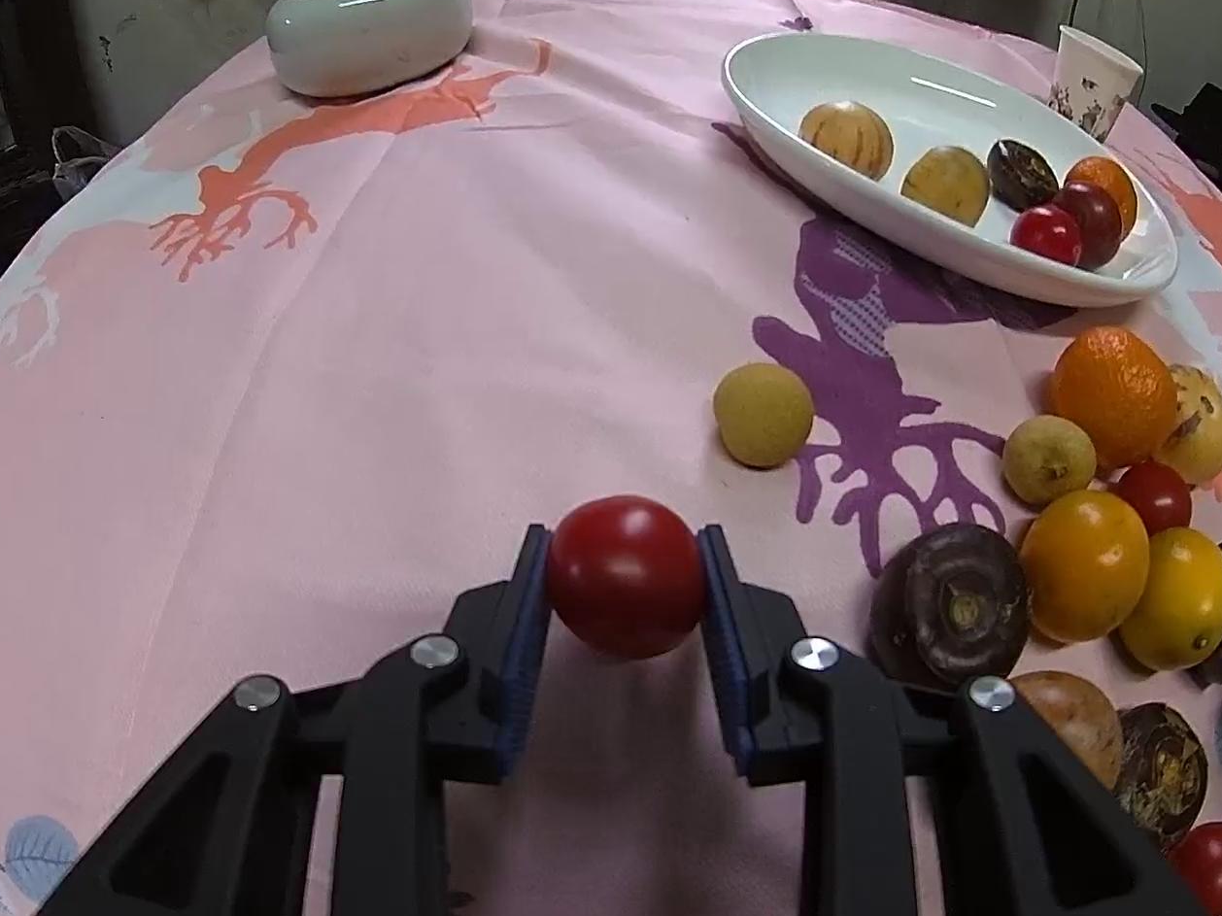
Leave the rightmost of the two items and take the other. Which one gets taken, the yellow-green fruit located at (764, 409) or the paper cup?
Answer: the yellow-green fruit
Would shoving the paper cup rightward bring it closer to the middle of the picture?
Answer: no
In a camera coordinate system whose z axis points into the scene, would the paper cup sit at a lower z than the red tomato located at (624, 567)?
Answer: no
